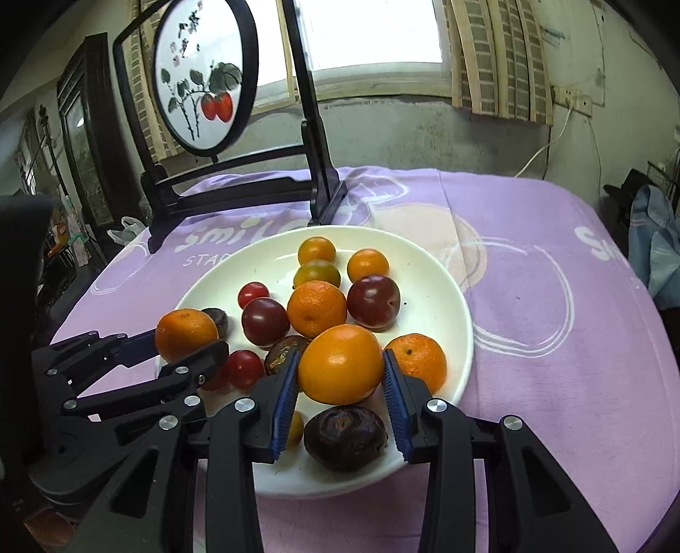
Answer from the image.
Q1. How wide should I open the fingers to get around the orange near (341, 369)?
A1. approximately 0.036 metres

Q2. what's the real distance the purple cloth near (527, 283) to the white plate near (435, 309)
A2. approximately 0.108 metres

